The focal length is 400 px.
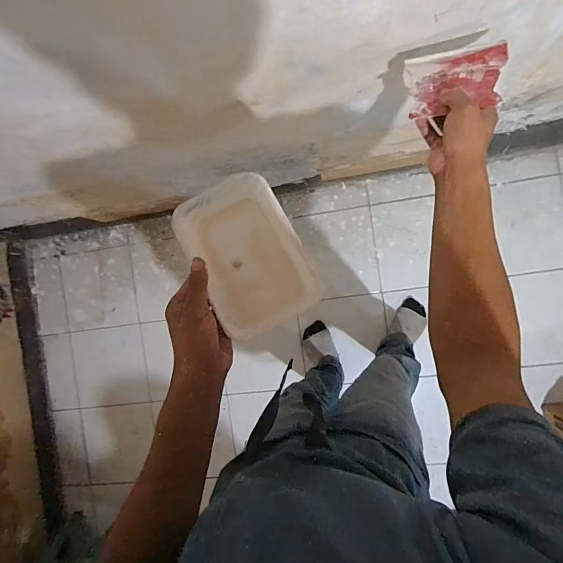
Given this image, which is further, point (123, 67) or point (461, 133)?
point (123, 67)

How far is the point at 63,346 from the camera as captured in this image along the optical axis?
1.435m

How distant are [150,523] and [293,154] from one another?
0.809 metres

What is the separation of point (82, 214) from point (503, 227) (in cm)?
128.6

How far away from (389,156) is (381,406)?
0.713 m

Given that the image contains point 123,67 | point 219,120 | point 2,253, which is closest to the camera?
point 123,67

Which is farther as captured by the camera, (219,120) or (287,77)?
(219,120)

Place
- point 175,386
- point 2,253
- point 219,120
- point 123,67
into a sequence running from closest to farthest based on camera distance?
point 175,386 → point 123,67 → point 219,120 → point 2,253

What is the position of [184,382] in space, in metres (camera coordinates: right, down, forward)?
(-0.102, 0.106, 0.424)

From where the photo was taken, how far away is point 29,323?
1.408 m

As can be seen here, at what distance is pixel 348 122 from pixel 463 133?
0.420 meters

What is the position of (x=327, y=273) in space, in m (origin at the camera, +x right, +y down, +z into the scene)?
(0.158, -0.027, 1.376)

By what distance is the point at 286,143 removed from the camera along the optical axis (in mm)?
909

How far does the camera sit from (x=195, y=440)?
0.427m

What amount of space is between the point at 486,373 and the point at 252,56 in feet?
1.600

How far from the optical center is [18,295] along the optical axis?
1.389m

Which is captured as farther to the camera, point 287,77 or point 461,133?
point 287,77

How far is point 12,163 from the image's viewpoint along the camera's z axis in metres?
0.760

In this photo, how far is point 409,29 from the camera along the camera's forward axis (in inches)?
20.76

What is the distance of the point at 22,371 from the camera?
4.444 ft

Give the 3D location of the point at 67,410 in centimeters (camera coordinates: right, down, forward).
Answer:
(-76.3, 45.8, 143.9)

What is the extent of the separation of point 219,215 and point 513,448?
1.182 feet

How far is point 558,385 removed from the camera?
49.78 inches
